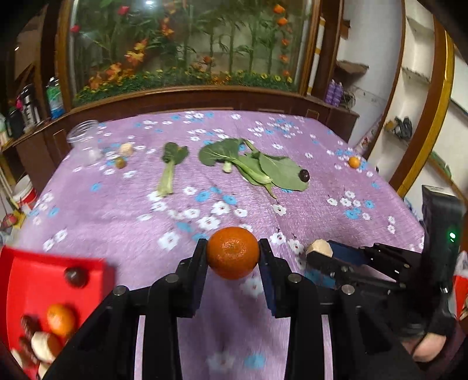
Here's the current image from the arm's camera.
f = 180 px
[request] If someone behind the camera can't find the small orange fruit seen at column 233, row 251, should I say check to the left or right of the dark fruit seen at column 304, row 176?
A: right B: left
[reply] B
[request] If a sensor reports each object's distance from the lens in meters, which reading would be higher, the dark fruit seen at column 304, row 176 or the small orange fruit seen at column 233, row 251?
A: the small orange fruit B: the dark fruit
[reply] B
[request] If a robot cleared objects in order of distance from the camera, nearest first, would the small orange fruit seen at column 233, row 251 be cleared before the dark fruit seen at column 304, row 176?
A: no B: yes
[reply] B
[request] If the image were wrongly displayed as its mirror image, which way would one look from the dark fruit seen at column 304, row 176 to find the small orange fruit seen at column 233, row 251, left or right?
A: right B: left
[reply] A
